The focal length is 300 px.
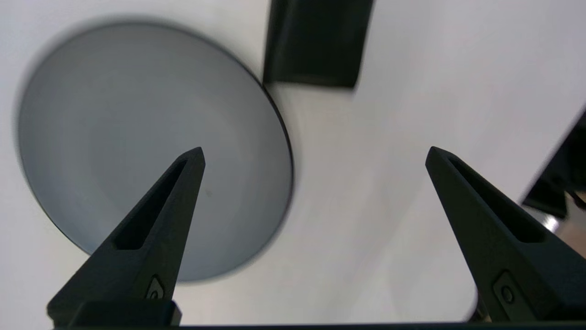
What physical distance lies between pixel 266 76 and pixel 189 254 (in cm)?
18.4

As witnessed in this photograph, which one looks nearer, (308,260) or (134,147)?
(134,147)

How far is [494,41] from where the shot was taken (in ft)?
0.704

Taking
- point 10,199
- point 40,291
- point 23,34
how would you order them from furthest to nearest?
point 40,291, point 10,199, point 23,34

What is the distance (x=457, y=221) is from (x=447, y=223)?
0.187 m

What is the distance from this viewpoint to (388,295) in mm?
299

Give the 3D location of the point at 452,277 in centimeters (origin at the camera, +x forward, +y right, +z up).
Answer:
(28.7, 15.1, -10.6)

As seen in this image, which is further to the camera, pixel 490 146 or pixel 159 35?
pixel 490 146

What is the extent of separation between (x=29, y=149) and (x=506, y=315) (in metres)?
0.327

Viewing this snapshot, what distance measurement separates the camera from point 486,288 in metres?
0.086

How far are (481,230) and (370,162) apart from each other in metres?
0.166

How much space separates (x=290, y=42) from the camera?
0.635 ft

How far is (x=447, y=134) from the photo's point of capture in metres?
0.240

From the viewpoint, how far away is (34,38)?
230mm

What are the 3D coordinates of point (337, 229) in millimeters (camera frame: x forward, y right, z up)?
(275, 37, -56)

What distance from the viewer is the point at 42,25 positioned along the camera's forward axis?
22.6 centimetres

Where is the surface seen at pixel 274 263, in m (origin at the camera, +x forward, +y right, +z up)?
(0.292, -0.023, -0.093)

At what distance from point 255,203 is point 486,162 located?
7.86 inches

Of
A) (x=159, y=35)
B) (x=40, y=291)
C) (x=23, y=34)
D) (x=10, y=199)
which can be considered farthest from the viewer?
(x=40, y=291)

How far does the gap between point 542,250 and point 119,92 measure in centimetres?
27.1

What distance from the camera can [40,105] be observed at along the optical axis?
0.232 m

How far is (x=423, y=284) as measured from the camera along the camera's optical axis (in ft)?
0.957

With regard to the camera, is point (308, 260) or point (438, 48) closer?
point (438, 48)
